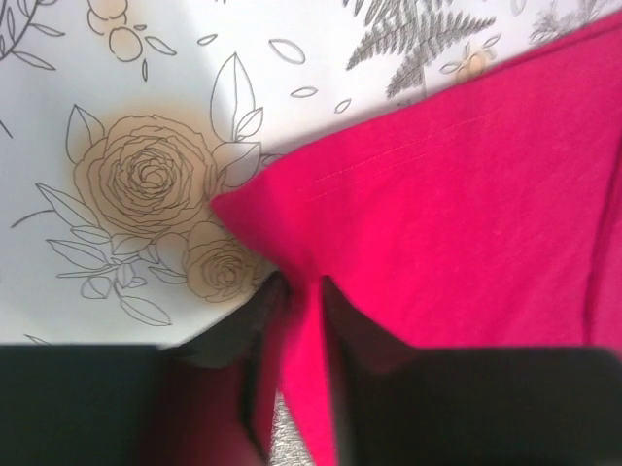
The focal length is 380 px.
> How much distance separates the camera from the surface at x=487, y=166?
approximately 16.4 cm
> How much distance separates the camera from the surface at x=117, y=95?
approximately 10.4 cm
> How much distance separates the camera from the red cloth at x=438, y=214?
approximately 16.5 cm
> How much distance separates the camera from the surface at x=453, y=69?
approximately 14.1 cm
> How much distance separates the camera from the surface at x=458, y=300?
approximately 19.6 cm
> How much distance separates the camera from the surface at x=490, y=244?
approximately 18.7 cm
